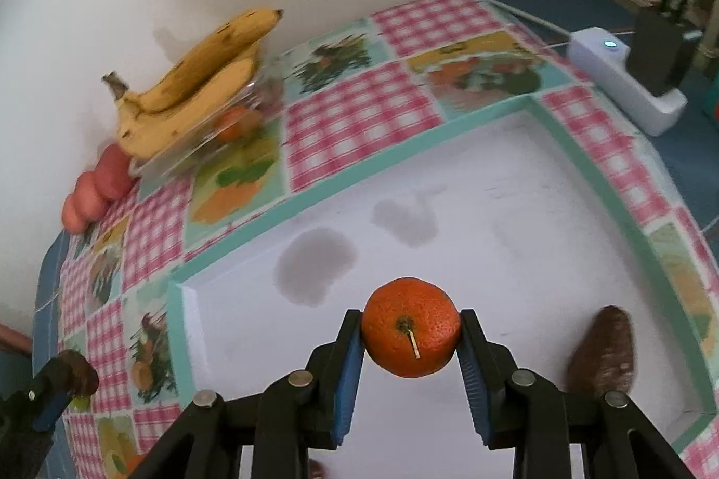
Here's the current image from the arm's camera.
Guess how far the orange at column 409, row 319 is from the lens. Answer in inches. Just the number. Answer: 3.9
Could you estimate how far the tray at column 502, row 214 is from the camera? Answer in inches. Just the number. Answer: 7.0
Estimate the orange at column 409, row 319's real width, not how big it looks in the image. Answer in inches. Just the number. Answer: 1.3
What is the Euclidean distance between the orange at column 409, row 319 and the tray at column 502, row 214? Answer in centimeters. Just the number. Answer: 10.4
